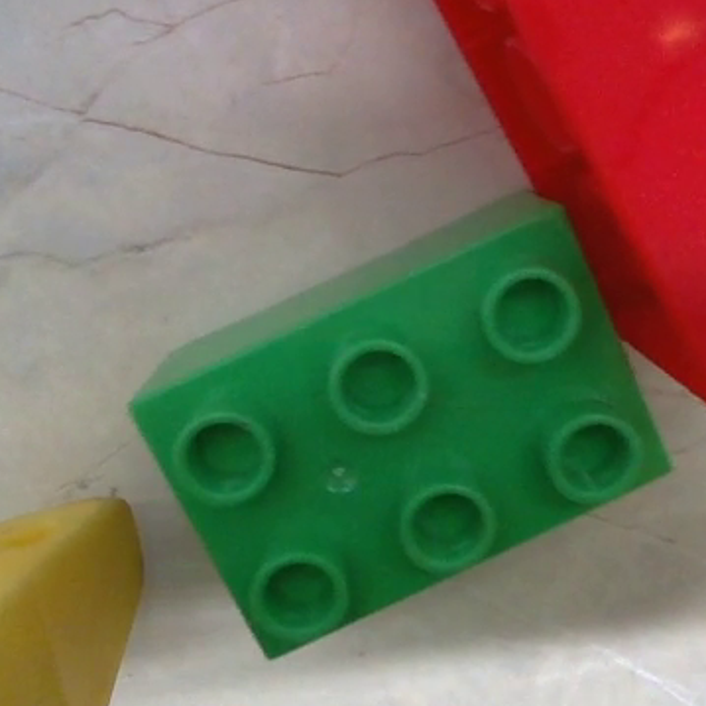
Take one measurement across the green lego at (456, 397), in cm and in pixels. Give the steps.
Real span: about 4.6 cm
Edges: (191, 519), (611, 326)
Span in the image = sqrt((611 - 191)^2 + (519 - 326)^2) = 462 px
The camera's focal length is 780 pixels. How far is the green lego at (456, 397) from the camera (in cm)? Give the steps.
Distance = focal length * real span / span in the image = 780 * 4.6 / 462 = 7.8 cm
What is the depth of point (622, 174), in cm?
6.4
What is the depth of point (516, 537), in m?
0.08
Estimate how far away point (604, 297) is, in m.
0.08
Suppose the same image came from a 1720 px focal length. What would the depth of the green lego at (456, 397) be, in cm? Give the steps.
Distance = focal length * real span / span in the image = 1720 * 4.6 / 462 = 17.1 cm
